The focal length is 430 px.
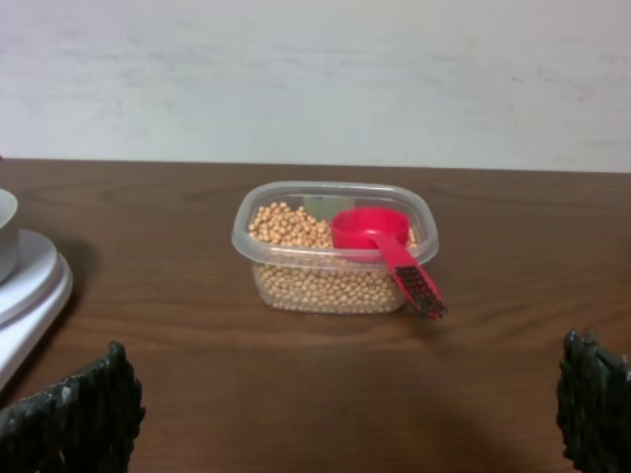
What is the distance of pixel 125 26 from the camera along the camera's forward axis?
1.696ft

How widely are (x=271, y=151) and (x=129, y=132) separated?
7.50 inches

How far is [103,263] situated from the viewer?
40.8 centimetres

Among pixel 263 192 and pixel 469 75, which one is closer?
pixel 263 192

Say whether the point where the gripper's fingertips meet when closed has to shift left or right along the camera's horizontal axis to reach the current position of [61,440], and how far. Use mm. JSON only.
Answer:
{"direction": "left", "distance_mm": 49}

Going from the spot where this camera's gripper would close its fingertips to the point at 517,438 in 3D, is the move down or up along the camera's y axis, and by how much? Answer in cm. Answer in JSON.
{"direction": "down", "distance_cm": 9.1}

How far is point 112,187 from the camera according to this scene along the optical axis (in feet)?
1.793

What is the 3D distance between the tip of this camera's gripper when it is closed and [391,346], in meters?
0.238

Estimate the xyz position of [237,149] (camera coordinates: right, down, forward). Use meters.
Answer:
(-0.108, -0.121, 0.599)

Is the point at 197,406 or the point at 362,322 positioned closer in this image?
the point at 197,406

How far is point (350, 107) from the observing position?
56.8 cm

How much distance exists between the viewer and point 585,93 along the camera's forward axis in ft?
1.834

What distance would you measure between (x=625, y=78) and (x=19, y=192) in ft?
2.599

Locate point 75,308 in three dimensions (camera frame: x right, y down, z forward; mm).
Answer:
(-195, 58, 357)

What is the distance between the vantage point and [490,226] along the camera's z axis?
47.7 cm

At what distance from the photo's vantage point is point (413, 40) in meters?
0.525

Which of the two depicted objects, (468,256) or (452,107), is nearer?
(468,256)

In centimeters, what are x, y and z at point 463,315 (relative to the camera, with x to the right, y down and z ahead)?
(12.4, 6.6, 35.0)

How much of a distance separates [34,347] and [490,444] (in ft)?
1.052

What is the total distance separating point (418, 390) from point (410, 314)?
76 mm

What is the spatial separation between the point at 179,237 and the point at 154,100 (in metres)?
0.221

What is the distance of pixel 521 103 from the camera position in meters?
0.565

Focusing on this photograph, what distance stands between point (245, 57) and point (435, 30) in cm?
24.0

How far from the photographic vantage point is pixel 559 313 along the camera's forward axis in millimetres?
352

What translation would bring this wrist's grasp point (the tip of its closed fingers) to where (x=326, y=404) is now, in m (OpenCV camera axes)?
(0.003, 0.075, 0.184)

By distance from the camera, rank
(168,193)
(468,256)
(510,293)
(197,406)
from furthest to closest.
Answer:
(168,193) > (468,256) > (510,293) > (197,406)

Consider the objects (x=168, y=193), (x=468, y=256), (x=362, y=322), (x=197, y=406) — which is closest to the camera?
(x=197, y=406)
